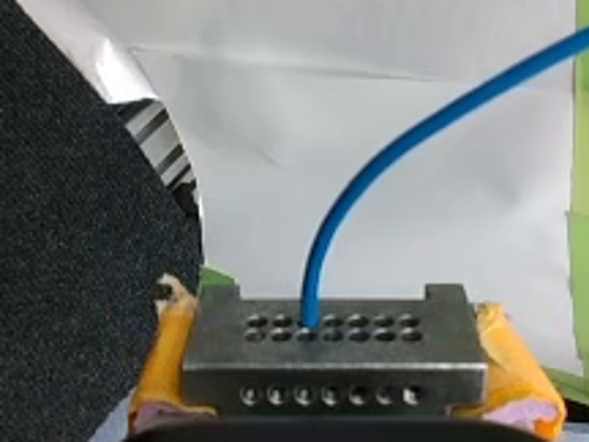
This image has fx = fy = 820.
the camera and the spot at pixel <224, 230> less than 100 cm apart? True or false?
true
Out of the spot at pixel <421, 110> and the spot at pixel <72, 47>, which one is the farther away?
That's the spot at pixel <72, 47>.
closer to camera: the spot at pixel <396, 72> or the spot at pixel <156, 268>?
It looks like the spot at pixel <396, 72> is nearer.
